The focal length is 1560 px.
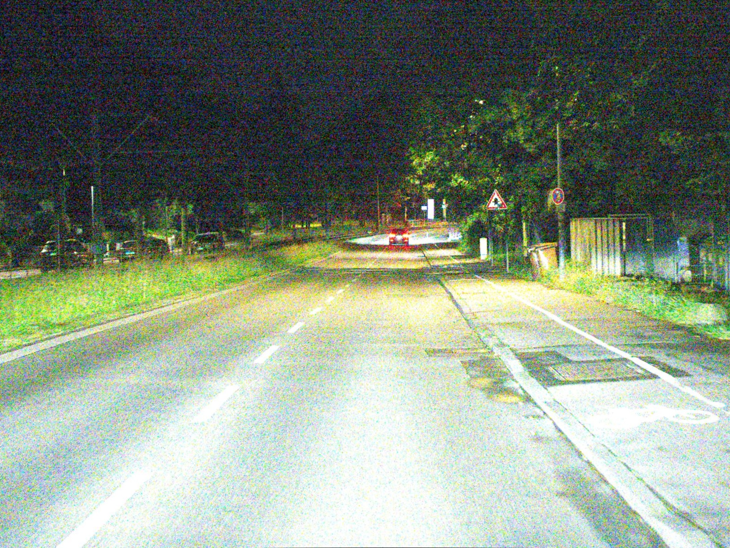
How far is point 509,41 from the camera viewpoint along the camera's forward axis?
5081 cm

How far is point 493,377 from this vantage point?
1718cm

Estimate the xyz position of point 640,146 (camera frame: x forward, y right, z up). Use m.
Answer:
(50.48, 8.91, 4.09)

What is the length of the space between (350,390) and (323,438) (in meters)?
3.70

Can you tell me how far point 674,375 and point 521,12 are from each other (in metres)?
38.3

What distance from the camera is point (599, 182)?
57614mm

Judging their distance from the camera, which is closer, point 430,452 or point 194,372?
point 430,452

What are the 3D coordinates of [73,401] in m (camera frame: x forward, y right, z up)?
(14.28, -2.66, -1.15)

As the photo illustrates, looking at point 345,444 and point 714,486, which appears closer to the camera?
point 714,486

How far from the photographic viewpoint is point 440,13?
55898mm

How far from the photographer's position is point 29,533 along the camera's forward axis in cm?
801

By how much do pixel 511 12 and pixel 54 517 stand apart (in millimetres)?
45419

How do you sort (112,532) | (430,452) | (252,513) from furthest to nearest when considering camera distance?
(430,452), (252,513), (112,532)

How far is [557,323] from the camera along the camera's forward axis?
25002mm

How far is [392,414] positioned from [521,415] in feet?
3.73

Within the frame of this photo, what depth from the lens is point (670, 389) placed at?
572 inches

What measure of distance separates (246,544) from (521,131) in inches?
1691

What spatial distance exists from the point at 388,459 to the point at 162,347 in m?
10.3

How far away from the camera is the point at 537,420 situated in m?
13.3

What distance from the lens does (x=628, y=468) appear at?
10184mm

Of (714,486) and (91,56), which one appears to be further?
(91,56)

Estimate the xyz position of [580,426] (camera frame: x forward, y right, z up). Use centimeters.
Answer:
(1242, 171, -120)

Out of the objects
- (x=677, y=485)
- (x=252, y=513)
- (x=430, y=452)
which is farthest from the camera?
(x=430, y=452)
